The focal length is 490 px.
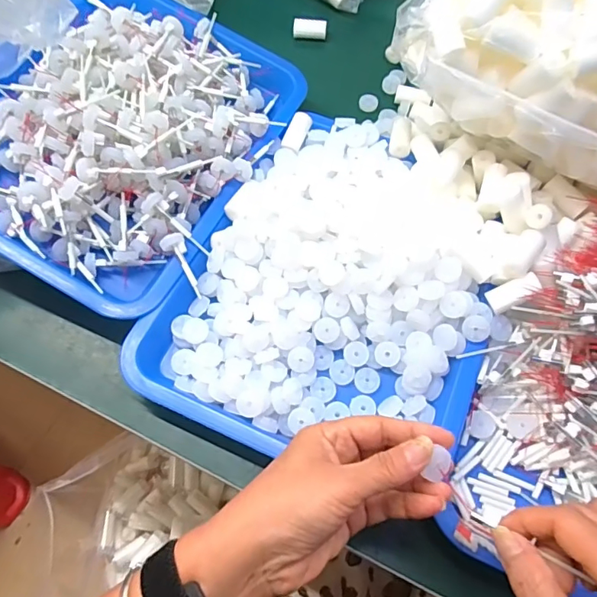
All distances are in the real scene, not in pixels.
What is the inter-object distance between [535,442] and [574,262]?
0.151 m

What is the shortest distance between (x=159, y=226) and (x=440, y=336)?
25.2 cm

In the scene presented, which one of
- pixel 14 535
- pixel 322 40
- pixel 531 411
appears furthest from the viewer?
pixel 14 535

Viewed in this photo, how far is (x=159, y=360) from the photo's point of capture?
403 mm

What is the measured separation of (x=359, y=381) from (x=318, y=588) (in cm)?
25.4

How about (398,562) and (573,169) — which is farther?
(573,169)

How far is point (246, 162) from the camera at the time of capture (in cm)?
45.3

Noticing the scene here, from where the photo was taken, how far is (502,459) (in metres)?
0.371

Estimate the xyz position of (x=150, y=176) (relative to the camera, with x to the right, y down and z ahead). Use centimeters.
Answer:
(-12.2, -10.0, 40.1)

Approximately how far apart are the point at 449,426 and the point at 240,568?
0.184m

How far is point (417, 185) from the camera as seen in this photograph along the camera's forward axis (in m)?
0.444

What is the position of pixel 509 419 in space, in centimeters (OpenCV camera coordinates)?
(16.5, 9.4, 38.0)

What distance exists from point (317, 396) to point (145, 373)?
13.8cm

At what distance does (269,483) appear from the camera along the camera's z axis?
0.873 feet

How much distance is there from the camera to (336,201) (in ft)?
1.441

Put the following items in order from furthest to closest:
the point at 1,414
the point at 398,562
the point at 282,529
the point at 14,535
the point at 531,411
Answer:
the point at 1,414 → the point at 14,535 → the point at 531,411 → the point at 398,562 → the point at 282,529

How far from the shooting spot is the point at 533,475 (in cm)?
36.6

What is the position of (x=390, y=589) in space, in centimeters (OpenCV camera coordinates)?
(10.4, 32.8, 54.8)

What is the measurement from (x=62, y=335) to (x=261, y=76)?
330 millimetres

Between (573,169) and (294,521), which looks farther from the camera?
(573,169)

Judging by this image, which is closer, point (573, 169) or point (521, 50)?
point (521, 50)

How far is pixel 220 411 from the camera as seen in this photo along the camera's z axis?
1.223ft

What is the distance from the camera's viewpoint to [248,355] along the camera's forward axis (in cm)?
39.5
